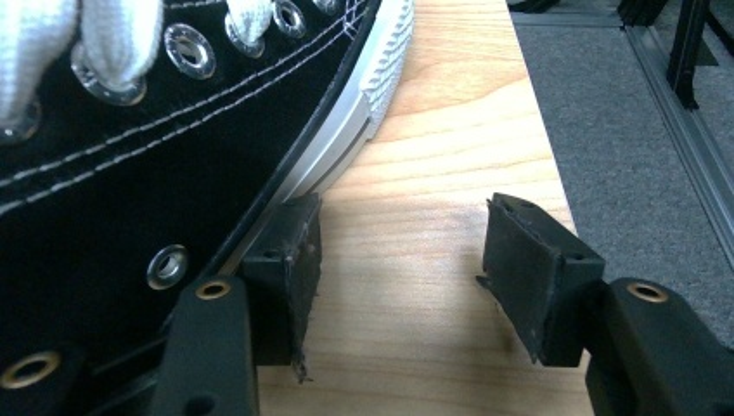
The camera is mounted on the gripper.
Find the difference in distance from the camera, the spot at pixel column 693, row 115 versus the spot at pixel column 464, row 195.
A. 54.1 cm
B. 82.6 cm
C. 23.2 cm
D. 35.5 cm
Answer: B
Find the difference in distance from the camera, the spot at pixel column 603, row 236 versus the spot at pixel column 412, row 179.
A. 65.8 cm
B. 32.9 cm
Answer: A
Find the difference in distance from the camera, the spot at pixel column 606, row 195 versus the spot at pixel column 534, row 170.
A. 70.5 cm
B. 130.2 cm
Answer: A
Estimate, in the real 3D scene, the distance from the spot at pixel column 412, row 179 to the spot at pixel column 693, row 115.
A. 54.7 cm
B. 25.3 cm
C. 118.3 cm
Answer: C
